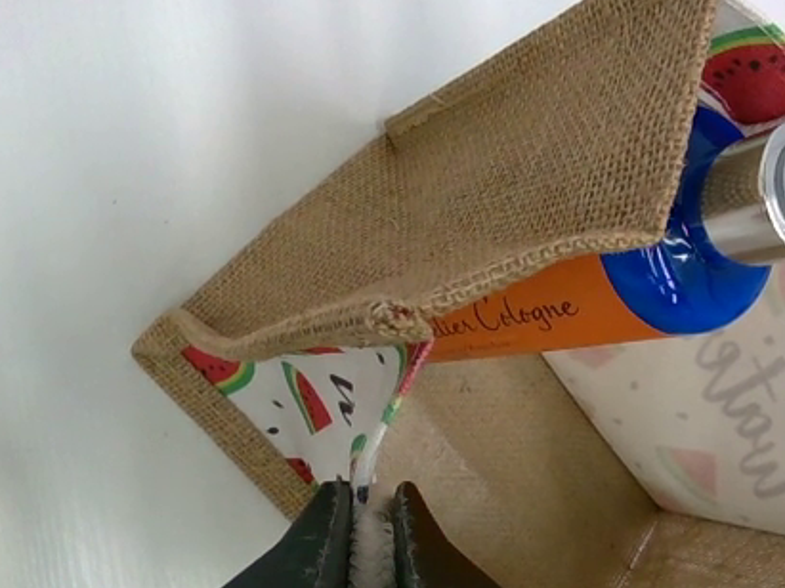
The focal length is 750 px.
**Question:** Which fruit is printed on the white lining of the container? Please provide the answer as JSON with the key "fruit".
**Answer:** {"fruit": "watermelon"}

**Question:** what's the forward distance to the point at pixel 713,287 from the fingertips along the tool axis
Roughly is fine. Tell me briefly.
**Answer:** About 48 mm.

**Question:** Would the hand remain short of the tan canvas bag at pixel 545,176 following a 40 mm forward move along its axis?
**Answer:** yep

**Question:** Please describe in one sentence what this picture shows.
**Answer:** A gripper is at the edge of an open tan burlap container with a watermelon-patterned lining, which stands on a white surface and holds a blue bottle with an orange label and a silver cap.

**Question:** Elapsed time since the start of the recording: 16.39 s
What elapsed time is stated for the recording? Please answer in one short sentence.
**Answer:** The stated elapsed time is 16.39 s.

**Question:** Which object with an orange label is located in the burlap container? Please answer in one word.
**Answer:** Bottle

